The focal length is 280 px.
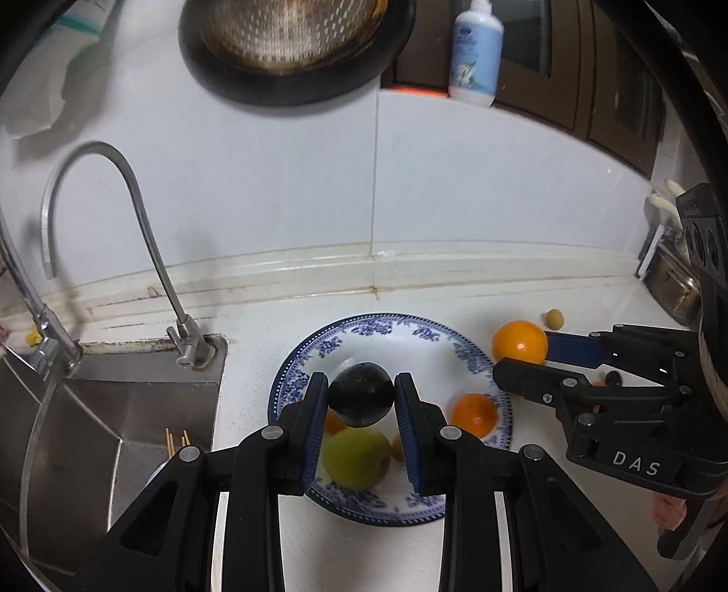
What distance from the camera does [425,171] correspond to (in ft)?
0.932

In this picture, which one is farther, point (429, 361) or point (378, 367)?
point (429, 361)

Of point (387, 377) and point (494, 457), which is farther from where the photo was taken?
point (387, 377)

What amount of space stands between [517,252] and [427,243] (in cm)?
15.5

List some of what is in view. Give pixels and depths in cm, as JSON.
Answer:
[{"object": "dark plum", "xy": [360, 395], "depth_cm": 11.1}]

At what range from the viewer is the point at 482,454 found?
6.5 cm

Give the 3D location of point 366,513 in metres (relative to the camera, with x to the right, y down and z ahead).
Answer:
(0.004, 0.142, 0.157)

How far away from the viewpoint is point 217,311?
32.8 cm

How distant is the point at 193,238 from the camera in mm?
288

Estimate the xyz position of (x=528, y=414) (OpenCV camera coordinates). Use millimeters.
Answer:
(166, 104, 227)

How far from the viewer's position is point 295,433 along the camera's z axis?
3.16 inches

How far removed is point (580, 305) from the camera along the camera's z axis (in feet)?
1.175

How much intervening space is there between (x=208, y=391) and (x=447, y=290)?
324 mm

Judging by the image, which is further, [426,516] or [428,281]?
[428,281]

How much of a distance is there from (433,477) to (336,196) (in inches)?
11.30

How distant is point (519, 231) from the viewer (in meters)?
0.355

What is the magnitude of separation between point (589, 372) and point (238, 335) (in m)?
0.434

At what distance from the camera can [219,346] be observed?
29.4 cm
